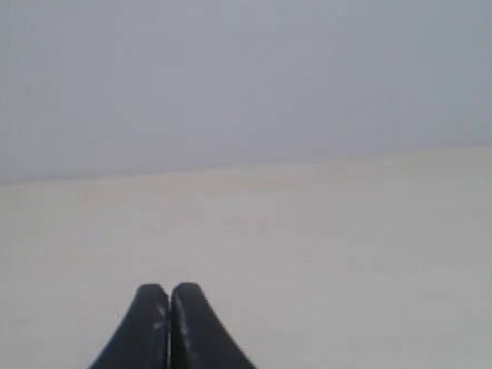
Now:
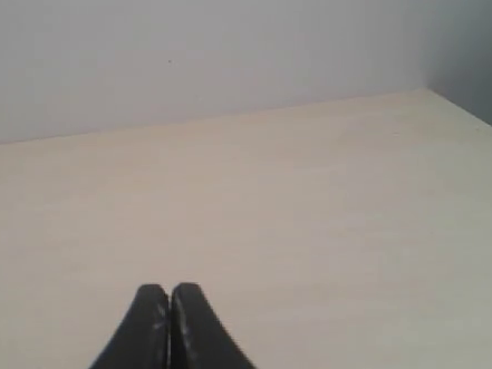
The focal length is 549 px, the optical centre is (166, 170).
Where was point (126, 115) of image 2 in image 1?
[315, 155]
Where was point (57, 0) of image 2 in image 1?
[251, 42]
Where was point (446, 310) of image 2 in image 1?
out of view
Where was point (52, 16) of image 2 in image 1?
[244, 57]
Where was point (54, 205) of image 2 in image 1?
[241, 283]
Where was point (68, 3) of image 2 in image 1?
[263, 45]
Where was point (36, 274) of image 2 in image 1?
out of view
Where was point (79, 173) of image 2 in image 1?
[266, 236]
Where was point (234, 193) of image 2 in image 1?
[456, 293]
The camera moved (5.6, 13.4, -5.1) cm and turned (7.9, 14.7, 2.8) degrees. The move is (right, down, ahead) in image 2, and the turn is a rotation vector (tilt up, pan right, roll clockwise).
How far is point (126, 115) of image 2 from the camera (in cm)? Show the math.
Match in image 1: (315, 155)
Lens distortion: small
With the camera's turn undone = (315, 155) rotated by (-7.9, -14.7, -2.8) degrees = (172, 227)
Shift in y = 227 - 115 = 112 px
Pixels from centre = 227 - 170 = 57 px
Depth = (focal length * move down - pixels from centre * move ahead) / shift = (549 * 13.4 - 57 * (-5.1)) / 112 = (7356.6 - (-290.7)) / 112 = 7647.3 / 112 = 68.3 cm
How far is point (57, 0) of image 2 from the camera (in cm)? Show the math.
Match in image 1: (251, 42)
Lens distortion: small
With the camera's turn undone = (251, 42) rotated by (-7.9, -14.7, -2.8) degrees = (104, 120)
Shift in y = 120 - 0 = 120 px
Pixels from centre = 120 - 170 = -50 px
Depth = (focal length * move down - pixels from centre * move ahead) / shift = (549 * 13.4 - (-50) * (-5.1)) / 120 = (7356.6 - 255) / 120 = 7101.6 / 120 = 59.2 cm
